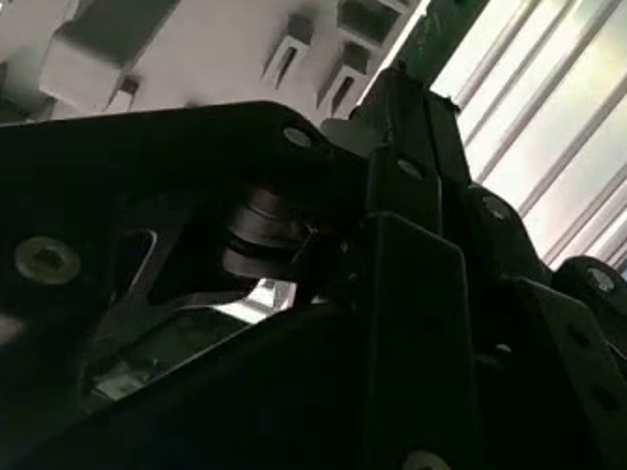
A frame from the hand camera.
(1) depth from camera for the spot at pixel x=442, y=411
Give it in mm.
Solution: about 75 mm
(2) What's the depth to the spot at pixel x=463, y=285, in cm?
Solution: about 9.6 cm
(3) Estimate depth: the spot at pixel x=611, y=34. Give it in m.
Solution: about 0.410 m
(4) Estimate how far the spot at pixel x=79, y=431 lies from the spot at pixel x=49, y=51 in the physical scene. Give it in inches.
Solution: about 9.9 in
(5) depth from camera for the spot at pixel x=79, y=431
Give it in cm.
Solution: about 6.6 cm
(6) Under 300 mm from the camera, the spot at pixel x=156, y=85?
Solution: no
